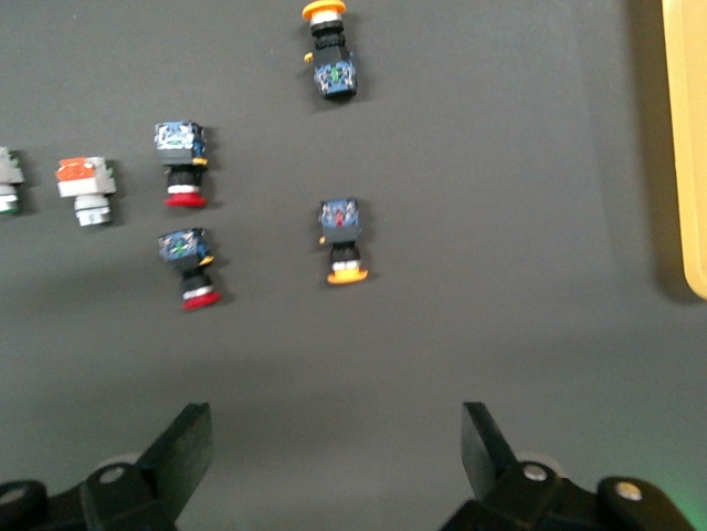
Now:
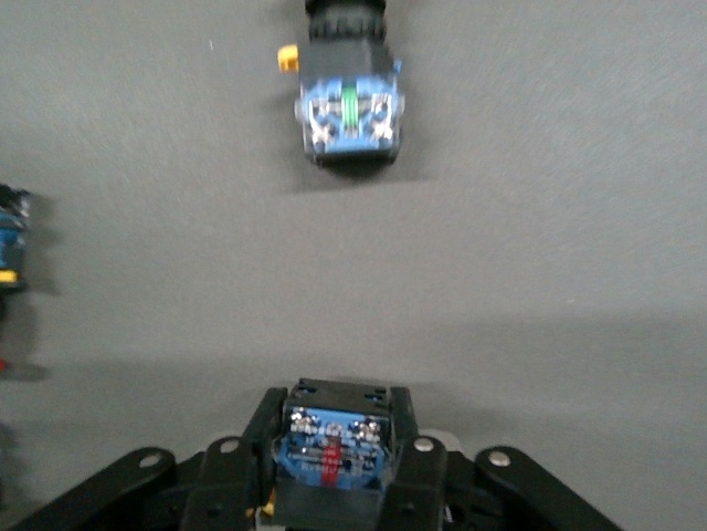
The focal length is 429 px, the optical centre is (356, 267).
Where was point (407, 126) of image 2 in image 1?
[358, 77]
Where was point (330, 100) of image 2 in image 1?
[327, 72]
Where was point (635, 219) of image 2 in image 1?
[460, 105]
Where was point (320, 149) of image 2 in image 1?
[325, 92]
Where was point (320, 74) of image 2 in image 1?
[322, 62]
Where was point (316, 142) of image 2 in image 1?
[323, 89]
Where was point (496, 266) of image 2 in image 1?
[404, 133]
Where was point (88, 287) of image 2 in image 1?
[234, 165]
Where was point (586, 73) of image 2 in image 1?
[433, 43]
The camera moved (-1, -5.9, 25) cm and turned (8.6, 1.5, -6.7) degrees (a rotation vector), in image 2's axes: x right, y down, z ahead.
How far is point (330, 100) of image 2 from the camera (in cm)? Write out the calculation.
Same point in image 1: (327, 72)
Lens distortion: small
Without the rotation = (327, 72) rotated by (-8.6, -1.5, 6.7) degrees = (336, 142)
Parallax in y = 142 − 100 = 42 px
Pixels from centre = 142 − 267 = -125 px
Depth = (focal length × move down − pixels from centre × move ahead) ÷ parallax = (429 × (-5.9) − (-125) × 25) ÷ 42 = (-2531.1 − (-3125)) ÷ 42 = 593.9 ÷ 42 = 14.1 cm
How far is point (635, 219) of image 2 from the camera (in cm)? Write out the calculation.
Same point in image 1: (460, 105)
Lens distortion: small
Without the rotation = (460, 105) rotated by (-8.6, -1.5, 6.7) degrees = (458, 187)
Parallax in x = 458 − 635 = -177 px
Pixels from centre = 458 − 356 = 102 px
Depth = (focal length × move right − pixels from centre × move ahead) ÷ parallax = (429 × (-1) − 102 × 25) ÷ (-177) = (-429 − 2550) ÷ (-177) = -2979 ÷ (-177) = 16.8 cm
